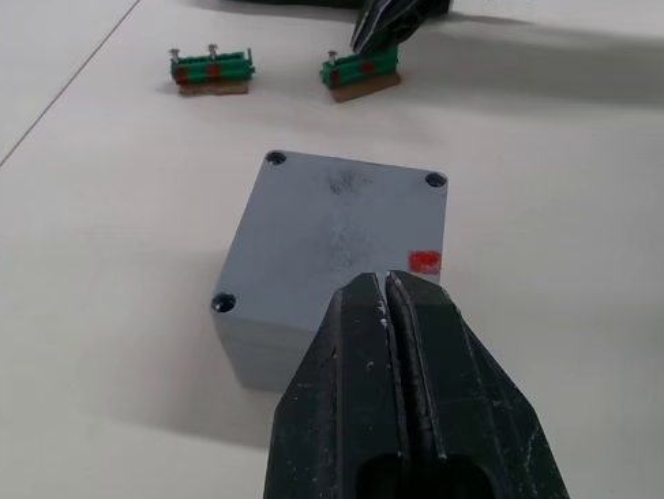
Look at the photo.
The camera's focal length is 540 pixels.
Guess how far point (577,281) is from the lens. Measure in inches. Answer: 9.7 in from the camera.
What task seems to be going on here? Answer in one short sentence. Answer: A gripper seems to be positioned over a grey box, perhaps to handle it or work on it.
From the camera, how far is point (416,232) (inches)? Answer: Its depth is about 7.5 in.
Is the separation between point (128,337) and the camera under 18 in? (Y/N) Answer: Y
Which is the far one, point (197,109) or the lid located at (338,214)? Answer: point (197,109)
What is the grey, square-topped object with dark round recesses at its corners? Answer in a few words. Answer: A grey enclosure box
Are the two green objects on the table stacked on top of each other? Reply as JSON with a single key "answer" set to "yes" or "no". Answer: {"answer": "no"}
